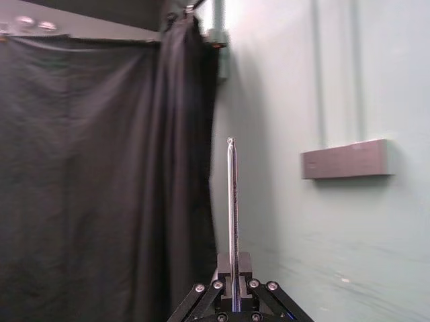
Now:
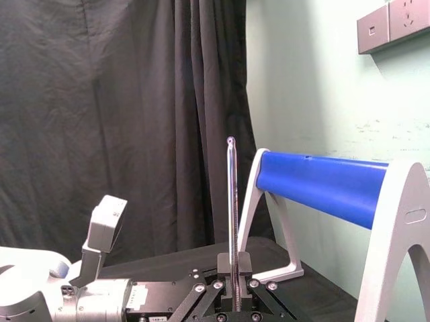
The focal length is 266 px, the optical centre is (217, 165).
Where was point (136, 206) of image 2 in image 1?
[90, 287]
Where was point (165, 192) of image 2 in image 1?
[124, 277]
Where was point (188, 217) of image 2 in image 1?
[145, 307]
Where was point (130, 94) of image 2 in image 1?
[100, 176]
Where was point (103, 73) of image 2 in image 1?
[76, 154]
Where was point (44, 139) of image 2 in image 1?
[0, 213]
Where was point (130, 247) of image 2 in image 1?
out of view
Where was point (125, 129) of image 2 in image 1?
[90, 208]
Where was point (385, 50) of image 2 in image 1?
[323, 179]
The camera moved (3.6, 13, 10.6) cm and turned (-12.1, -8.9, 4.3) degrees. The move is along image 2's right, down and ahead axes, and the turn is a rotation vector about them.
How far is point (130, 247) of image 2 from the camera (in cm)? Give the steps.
In image 1: out of view, so can't triangulate
Estimated depth ≈ 119.5 cm
